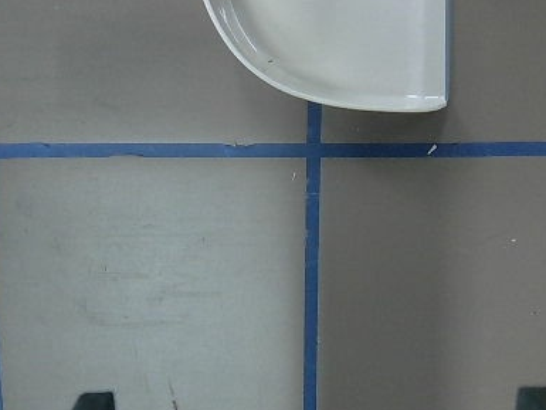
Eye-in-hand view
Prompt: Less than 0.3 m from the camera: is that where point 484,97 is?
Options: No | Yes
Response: No

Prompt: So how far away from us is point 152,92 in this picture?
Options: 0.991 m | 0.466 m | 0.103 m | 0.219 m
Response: 0.466 m

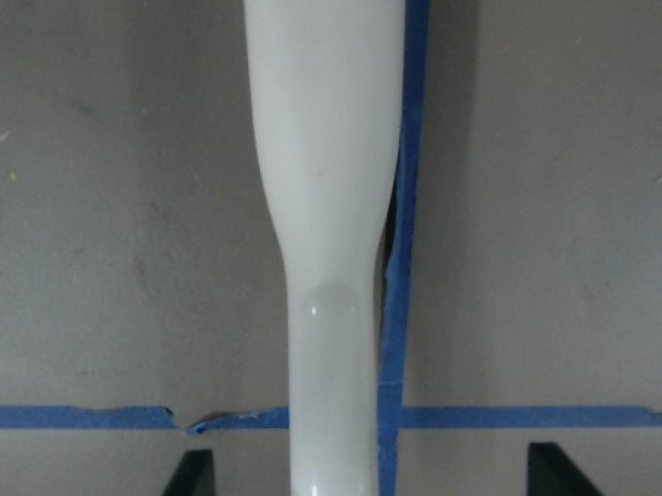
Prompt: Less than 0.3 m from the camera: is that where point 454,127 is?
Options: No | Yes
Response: Yes

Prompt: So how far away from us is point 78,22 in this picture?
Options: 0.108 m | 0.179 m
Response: 0.179 m

